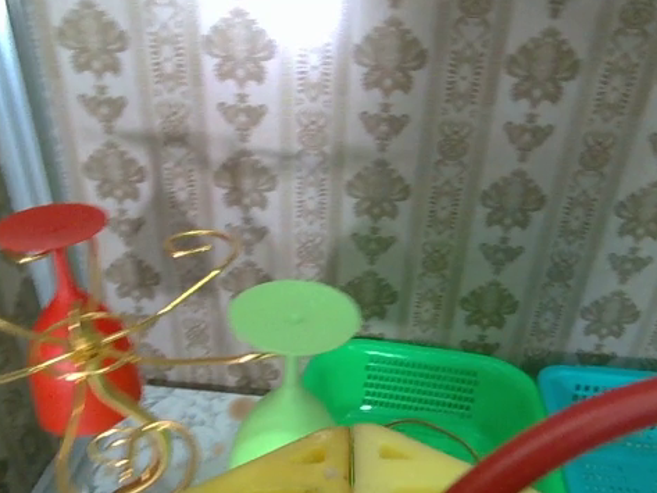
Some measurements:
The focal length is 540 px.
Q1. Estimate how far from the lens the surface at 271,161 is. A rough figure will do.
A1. Approximately 22 inches.

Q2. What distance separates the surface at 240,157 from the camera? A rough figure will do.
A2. 22 inches from the camera.

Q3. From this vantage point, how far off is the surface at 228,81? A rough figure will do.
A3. It's 21 inches away.

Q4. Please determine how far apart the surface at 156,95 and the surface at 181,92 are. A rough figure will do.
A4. Estimated: 1 inch.

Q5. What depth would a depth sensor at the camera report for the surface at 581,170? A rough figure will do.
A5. Around 21 inches.

